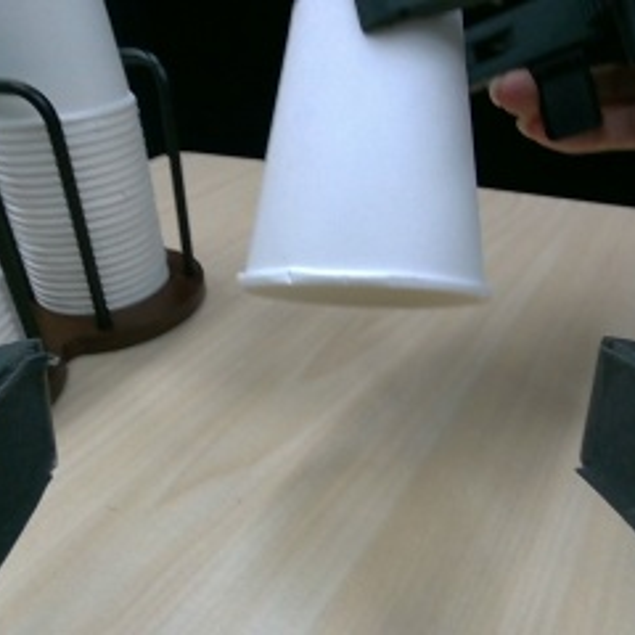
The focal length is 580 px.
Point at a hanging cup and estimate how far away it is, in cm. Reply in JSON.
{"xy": [374, 144], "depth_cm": 15.1}
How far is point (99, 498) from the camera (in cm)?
20.9
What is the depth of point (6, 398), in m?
0.08
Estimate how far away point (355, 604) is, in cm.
16.7
